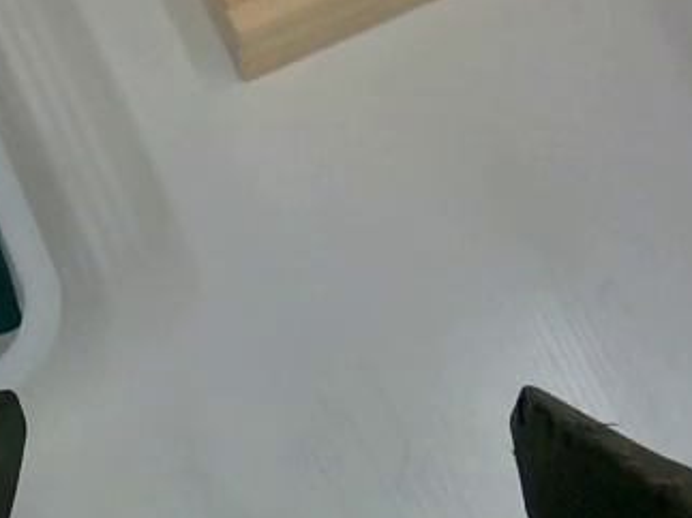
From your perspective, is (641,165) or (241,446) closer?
(241,446)

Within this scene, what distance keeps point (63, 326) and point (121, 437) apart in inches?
2.48

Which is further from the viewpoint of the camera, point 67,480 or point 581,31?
point 581,31

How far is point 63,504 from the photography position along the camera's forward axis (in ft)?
1.255

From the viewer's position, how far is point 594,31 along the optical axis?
0.461 meters

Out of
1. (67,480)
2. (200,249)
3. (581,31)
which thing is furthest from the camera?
(581,31)

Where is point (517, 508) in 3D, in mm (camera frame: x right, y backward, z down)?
(80, -397, 117)

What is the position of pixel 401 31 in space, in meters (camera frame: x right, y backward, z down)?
(0.028, -0.455, -0.120)

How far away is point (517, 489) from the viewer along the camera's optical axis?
399 mm

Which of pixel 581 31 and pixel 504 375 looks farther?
pixel 581 31

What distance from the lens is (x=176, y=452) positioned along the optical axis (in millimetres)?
392

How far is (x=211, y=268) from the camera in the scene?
416 mm

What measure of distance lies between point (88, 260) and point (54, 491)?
115 mm

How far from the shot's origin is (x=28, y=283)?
30.5 centimetres

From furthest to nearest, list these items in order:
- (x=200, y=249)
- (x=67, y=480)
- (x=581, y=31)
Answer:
(x=581, y=31) → (x=200, y=249) → (x=67, y=480)

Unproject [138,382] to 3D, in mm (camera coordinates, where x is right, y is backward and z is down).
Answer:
(-102, -400, 60)

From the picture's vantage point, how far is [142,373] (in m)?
0.401

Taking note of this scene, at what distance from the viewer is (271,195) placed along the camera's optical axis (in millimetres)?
428

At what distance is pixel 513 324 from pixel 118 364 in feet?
0.637

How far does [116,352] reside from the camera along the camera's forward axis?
0.403 meters

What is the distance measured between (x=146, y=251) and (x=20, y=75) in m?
0.121

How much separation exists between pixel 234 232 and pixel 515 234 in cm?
14.0

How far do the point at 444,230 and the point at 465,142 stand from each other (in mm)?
48
